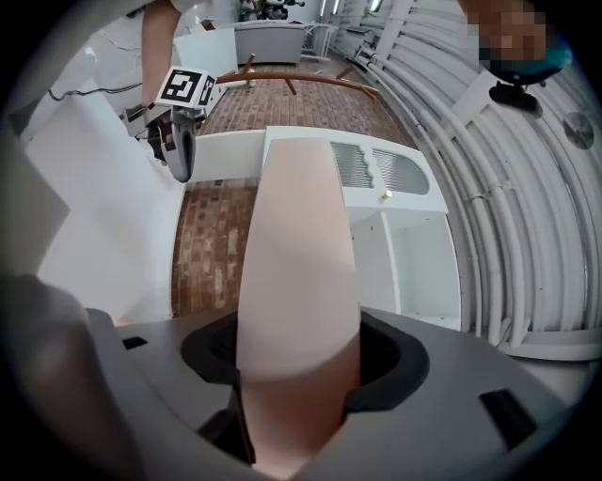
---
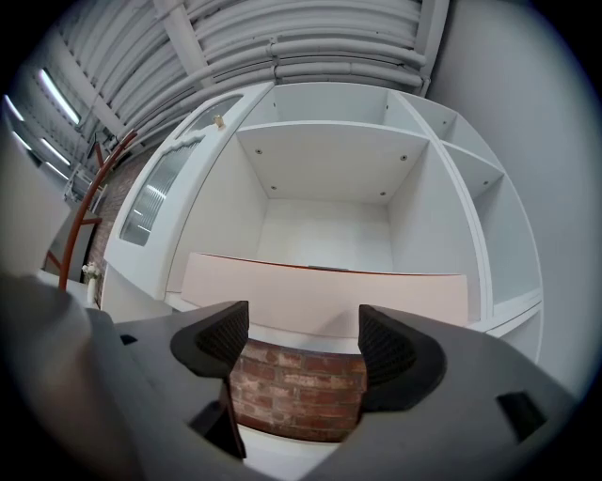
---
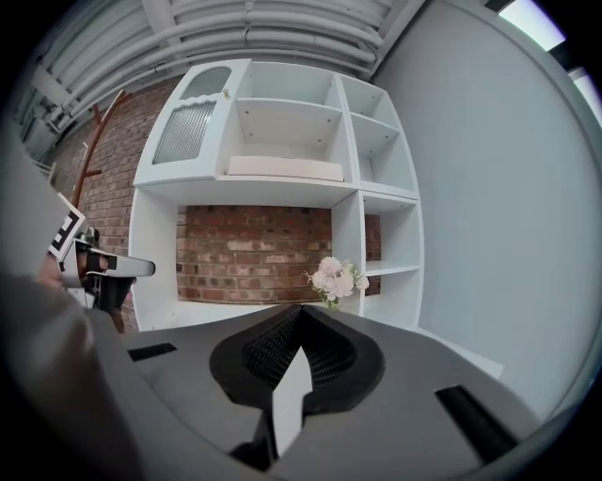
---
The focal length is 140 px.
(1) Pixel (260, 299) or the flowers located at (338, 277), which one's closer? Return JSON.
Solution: {"estimate": "flowers located at (338, 277)"}
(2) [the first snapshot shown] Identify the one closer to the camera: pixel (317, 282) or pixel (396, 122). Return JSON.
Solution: {"estimate": "pixel (317, 282)"}
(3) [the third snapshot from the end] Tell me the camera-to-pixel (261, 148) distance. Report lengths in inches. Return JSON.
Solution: {"estimate_in": 17.9}
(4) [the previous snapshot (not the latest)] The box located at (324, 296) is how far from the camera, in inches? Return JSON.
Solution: {"estimate_in": 4.5}
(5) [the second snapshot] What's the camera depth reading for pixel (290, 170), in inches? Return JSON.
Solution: {"estimate_in": 13.0}
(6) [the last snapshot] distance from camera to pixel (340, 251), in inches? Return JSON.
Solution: {"estimate_in": 21.1}
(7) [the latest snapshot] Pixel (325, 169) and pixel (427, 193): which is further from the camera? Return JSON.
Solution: {"estimate": "pixel (427, 193)"}
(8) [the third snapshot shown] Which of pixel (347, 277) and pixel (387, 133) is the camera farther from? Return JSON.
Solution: {"estimate": "pixel (387, 133)"}
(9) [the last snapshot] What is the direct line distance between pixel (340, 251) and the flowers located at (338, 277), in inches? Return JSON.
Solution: {"estimate_in": 7.9}
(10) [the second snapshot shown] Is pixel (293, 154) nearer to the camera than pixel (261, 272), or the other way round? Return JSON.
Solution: {"estimate": "pixel (261, 272)"}
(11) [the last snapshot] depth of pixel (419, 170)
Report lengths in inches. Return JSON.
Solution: {"estimate_in": 25.8}
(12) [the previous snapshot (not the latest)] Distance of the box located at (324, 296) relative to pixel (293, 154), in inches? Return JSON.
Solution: {"estimate_in": 11.3}
